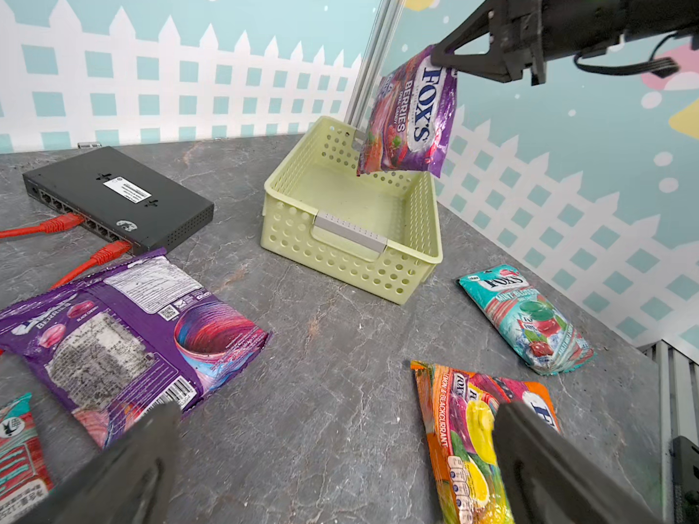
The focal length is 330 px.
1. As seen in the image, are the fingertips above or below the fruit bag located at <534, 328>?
below
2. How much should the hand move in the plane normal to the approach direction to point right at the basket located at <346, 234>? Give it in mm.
14 mm to the right and 62 mm down
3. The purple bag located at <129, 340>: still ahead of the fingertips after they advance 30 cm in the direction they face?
no
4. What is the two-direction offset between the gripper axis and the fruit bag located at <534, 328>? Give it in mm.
253 mm to the right and 191 mm down
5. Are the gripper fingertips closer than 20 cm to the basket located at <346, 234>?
no
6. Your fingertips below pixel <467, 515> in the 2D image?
no
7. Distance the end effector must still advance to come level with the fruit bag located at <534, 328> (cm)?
25.6 cm
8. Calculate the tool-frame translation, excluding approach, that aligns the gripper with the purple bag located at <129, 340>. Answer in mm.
154 mm to the left and 87 mm down
